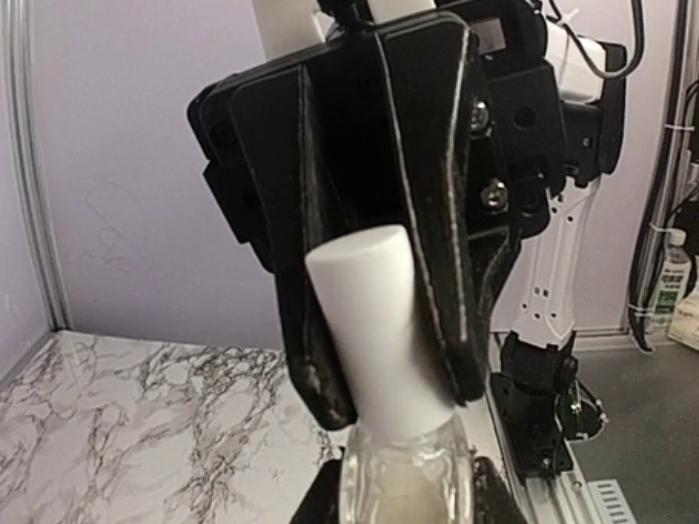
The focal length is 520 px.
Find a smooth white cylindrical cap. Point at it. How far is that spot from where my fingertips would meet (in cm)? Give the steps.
Where the fingertips would meet: at (407, 480), depth ≈ 9.3 cm
Smooth white cylindrical cap: at (360, 274), depth ≈ 7.1 cm
Ahead = object depth - fingertip depth = 7.1 - 9.3 = -2.2 cm
Right of the fingertips ≈ -0.7 cm
Down from the fingertips ≈ -4.4 cm
Distance = sqrt(ahead^2 + right^2 + down^2) = sqrt((-2.2)^2 + (-0.7)^2 + (-4.4)^2) = 5.0 cm
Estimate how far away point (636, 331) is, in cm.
81.2
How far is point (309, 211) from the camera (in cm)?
8.9
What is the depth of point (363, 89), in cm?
11.2
